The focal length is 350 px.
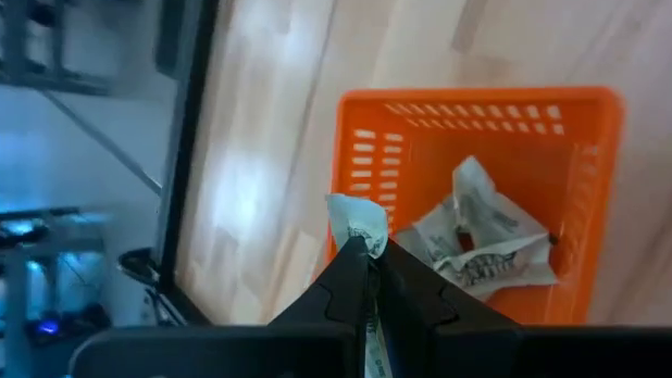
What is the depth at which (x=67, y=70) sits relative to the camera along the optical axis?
2785 millimetres

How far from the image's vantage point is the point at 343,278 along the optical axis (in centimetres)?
7.6

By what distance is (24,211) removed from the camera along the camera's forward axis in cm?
269.9

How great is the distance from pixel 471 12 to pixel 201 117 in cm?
26.0

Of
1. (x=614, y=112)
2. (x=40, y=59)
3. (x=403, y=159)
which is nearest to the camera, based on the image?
(x=614, y=112)

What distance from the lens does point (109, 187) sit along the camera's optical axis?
8.174ft

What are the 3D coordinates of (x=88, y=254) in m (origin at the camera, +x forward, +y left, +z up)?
(2.690, 1.897, -0.505)

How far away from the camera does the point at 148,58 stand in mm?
2036

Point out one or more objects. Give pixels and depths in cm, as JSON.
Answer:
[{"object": "red tray", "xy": [480, 199], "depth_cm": 16.7}]

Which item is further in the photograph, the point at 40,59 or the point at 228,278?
the point at 40,59

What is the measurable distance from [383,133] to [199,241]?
25.1 centimetres

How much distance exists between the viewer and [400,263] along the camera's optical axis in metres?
0.085

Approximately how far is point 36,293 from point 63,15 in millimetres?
1927

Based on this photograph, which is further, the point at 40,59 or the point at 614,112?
the point at 40,59

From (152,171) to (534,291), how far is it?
226.0 centimetres

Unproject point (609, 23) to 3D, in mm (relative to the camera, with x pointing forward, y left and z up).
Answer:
(151, -119, 72)

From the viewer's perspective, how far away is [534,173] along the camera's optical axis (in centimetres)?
17.0

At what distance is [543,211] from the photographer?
169mm
